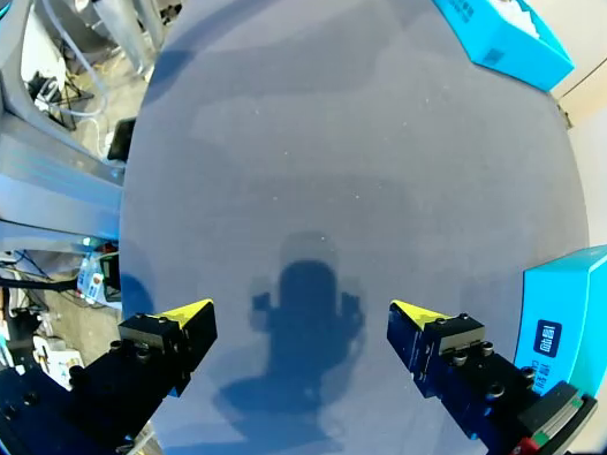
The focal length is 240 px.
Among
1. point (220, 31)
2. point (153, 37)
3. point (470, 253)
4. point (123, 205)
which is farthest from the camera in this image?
point (153, 37)

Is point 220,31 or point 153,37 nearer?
point 220,31

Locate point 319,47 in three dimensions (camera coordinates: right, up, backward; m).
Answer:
(0.028, 0.300, -0.325)

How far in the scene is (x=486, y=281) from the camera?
273mm

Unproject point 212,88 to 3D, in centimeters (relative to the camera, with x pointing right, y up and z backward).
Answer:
(-14.7, 22.2, -32.3)

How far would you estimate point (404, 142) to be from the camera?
300mm

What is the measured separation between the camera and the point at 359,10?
13.25 inches

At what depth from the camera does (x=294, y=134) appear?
30.7cm

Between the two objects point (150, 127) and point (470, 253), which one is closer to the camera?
point (470, 253)

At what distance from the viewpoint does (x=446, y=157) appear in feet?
0.969

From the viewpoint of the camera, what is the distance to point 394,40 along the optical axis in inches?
12.73

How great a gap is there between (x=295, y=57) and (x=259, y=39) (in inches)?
3.45

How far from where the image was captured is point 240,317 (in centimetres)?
28.4

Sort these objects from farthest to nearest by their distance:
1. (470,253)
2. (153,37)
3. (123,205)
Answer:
1. (153,37)
2. (123,205)
3. (470,253)

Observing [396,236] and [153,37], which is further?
[153,37]

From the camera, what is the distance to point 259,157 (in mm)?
306

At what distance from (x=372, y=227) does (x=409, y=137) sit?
0.463 ft

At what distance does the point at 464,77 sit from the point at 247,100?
1.291 feet

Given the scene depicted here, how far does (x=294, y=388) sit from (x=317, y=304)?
0.410 feet

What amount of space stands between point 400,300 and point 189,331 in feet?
0.857

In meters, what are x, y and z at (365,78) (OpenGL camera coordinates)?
(0.096, 0.228, -0.314)

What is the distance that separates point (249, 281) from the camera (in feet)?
0.947

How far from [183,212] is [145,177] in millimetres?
97
